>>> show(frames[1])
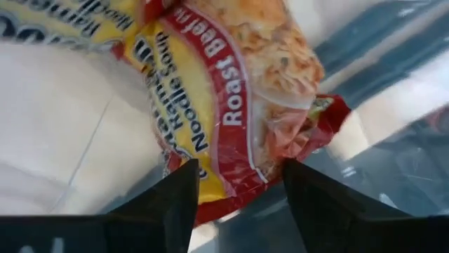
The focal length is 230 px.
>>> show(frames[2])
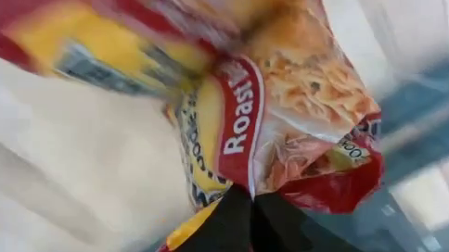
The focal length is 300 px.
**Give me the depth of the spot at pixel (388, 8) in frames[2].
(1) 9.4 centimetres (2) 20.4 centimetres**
(2) 20.4 centimetres

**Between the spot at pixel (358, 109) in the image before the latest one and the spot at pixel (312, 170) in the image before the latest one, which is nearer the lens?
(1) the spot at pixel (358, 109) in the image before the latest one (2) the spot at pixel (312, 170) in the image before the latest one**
(2) the spot at pixel (312, 170) in the image before the latest one

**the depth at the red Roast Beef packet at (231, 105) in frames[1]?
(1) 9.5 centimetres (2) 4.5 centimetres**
(1) 9.5 centimetres

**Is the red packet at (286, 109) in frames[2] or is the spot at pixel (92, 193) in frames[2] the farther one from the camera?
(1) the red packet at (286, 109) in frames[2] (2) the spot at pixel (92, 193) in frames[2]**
(2) the spot at pixel (92, 193) in frames[2]

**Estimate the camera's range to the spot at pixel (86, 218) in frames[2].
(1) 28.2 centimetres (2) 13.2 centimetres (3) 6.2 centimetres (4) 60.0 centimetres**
(1) 28.2 centimetres

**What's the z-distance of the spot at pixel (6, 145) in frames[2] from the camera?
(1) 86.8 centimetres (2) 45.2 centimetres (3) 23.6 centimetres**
(3) 23.6 centimetres

